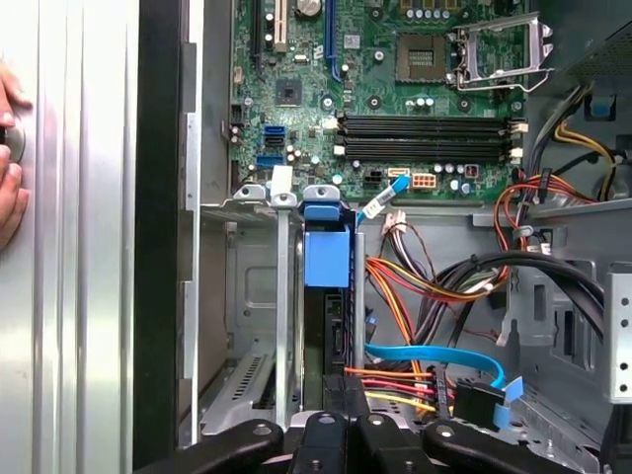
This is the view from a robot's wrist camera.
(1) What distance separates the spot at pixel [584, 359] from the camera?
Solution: Looks like 30.9 centimetres.
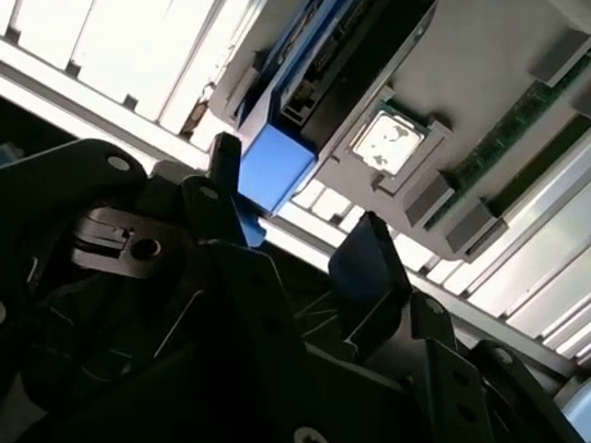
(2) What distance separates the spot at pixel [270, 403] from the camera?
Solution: Looks like 6.7 centimetres.
